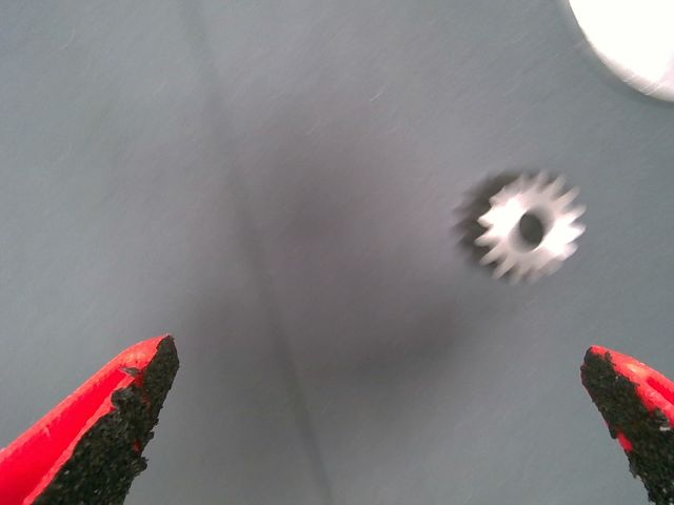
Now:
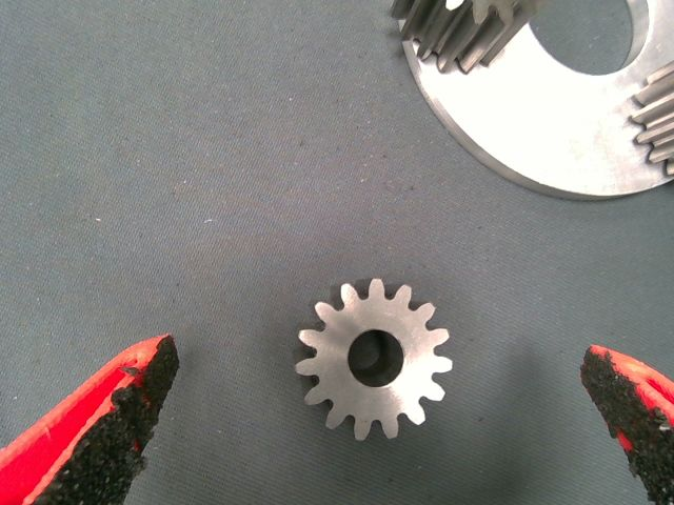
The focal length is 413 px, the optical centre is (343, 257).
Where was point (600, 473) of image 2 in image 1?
[648, 305]
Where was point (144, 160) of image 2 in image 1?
[344, 70]
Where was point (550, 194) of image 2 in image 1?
[659, 94]
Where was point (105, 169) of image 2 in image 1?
[314, 80]
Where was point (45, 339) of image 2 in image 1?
[280, 218]
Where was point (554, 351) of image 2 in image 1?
[635, 222]
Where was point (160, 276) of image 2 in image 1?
[360, 168]
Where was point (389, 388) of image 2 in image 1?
[537, 249]
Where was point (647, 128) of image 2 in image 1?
out of view
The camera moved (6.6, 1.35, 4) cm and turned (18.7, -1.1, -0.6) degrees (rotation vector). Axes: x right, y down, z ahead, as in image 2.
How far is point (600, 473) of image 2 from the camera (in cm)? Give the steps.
Same point in image 1: (648, 305)
Lens distortion: small
With the camera's turn undone = (648, 305) rotated by (-18.7, 1.1, 0.6) degrees = (691, 458)
Disparity in x = 691 − 600 = 91 px
Pixels from centre = 691 − 343 = 348 px
Depth = (focal length × move right − pixels from centre × move ahead) ÷ disparity = (413 × 6.6 − 348 × 4) ÷ 91 = (2725.8 − 1392) ÷ 91 = 1333.8 ÷ 91 = 14.7 cm
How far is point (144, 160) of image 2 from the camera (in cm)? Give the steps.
Same point in image 1: (344, 70)
Lens distortion: small
With the camera's turn undone = (344, 70) rotated by (-18.7, 1.1, 0.6) degrees = (353, 216)
Disparity in x = 353 − 144 = 209 px
Pixels from centre = 353 − 343 = 10 px
Depth = (focal length × move right − pixels from centre × move ahead) ÷ disparity = (413 × 6.6 − 10 × 4) ÷ 209 = (2725.8 − 40) ÷ 209 = 2685.8 ÷ 209 = 12.9 cm
